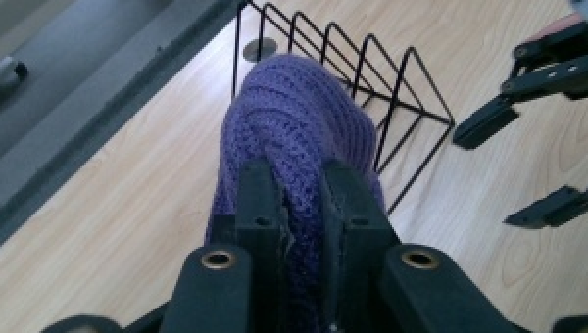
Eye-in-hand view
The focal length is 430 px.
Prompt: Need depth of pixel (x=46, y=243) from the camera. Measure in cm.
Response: Around 46.7 cm

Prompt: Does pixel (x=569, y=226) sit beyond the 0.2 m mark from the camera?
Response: Yep

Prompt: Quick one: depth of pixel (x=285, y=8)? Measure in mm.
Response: Around 624 mm

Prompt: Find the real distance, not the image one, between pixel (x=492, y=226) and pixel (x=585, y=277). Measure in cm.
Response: Around 7.3 cm

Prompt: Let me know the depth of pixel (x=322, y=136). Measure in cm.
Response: Around 11.7 cm

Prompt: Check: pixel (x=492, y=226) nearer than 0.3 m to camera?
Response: Nope

